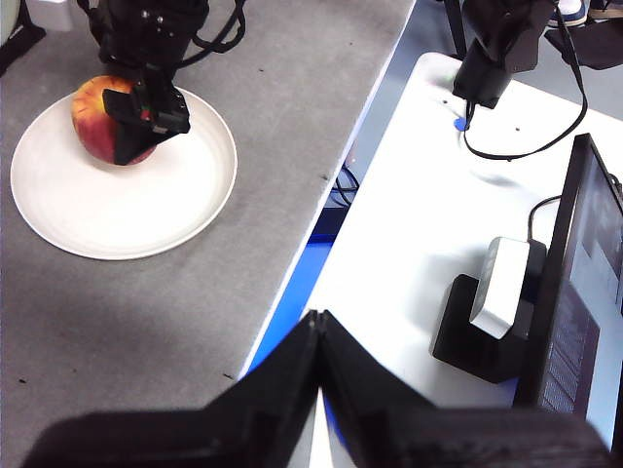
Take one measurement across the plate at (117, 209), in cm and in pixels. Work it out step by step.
Real size ≈ 21.3 cm
Edges: (15, 151), (231, 192)
Apparent size = √((231 - 15)² + (192 - 151)²) = 220 px
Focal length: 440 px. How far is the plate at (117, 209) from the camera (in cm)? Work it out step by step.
Depth = focal length · real size / apparent size = 440 · 21.3 / 220 = 42.6 cm
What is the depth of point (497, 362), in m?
0.42
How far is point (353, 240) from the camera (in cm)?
46.4
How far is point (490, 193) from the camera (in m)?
0.51
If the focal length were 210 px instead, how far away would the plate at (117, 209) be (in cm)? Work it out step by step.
Depth = focal length · real size / apparent size = 210 · 21.3 / 220 = 20.3 cm
